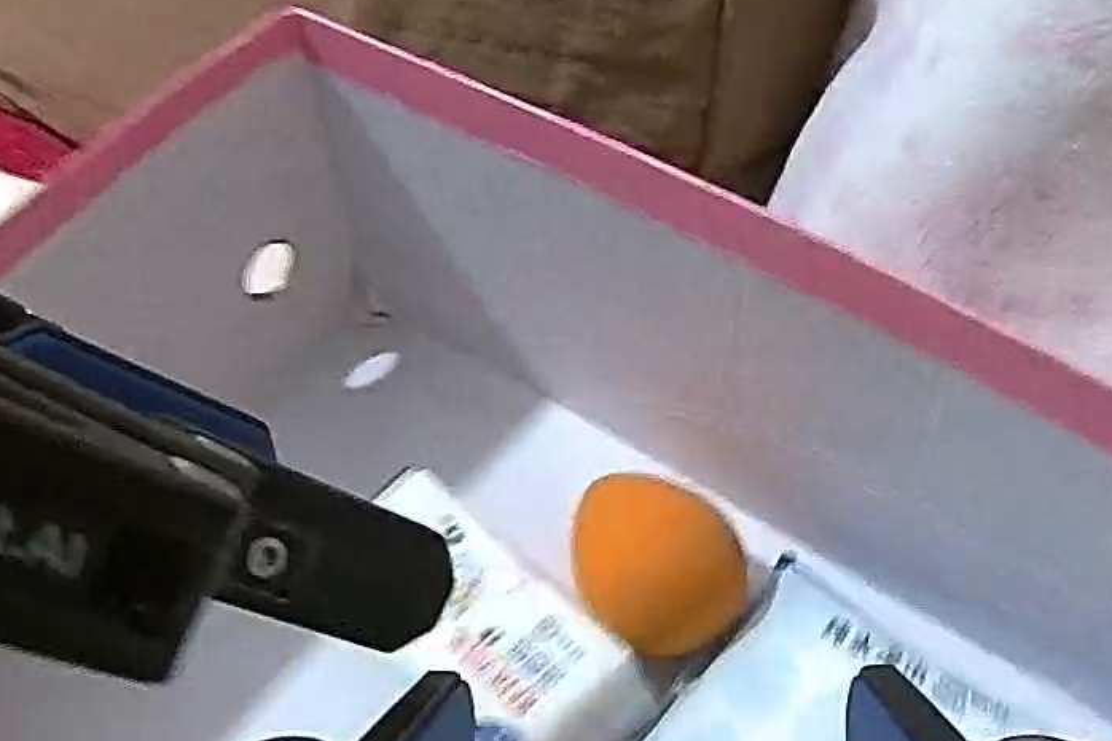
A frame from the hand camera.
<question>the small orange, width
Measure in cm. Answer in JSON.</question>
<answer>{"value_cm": 4.1}</answer>
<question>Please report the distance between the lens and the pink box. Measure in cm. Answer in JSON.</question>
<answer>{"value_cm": 29.8}</answer>
